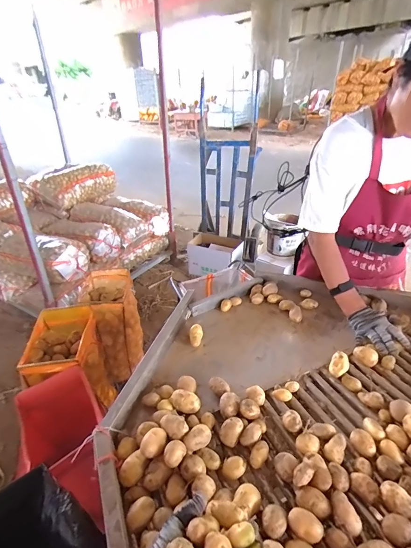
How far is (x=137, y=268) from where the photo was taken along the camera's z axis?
2.698 meters

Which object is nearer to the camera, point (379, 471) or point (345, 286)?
point (379, 471)

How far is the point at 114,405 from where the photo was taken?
0.638 meters

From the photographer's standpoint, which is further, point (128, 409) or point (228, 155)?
point (228, 155)

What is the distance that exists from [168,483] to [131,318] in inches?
38.58

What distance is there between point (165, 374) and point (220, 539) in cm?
43.9

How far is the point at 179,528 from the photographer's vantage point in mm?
392

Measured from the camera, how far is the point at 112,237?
221.4 centimetres

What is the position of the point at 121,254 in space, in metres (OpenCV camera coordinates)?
(-0.668, -0.156, 2.413)

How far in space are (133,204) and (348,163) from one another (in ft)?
7.108

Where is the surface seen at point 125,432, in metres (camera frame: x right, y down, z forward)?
(-0.163, 0.325, 0.617)

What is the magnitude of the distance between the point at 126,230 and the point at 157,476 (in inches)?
80.39

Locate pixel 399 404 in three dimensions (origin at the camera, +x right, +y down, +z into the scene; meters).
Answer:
(0.398, 0.268, 0.629)

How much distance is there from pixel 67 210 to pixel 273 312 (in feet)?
7.440

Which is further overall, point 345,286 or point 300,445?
point 345,286

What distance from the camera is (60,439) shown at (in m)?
1.111

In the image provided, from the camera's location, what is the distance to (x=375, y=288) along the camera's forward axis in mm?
975

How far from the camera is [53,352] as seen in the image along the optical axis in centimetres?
119.8

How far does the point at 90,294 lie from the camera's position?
4.903ft

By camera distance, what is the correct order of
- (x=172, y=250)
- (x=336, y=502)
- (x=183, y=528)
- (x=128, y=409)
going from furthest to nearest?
(x=172, y=250) > (x=128, y=409) > (x=336, y=502) > (x=183, y=528)

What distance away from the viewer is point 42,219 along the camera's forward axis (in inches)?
98.16

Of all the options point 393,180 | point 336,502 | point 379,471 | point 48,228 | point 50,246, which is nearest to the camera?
point 336,502

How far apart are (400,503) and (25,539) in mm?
797
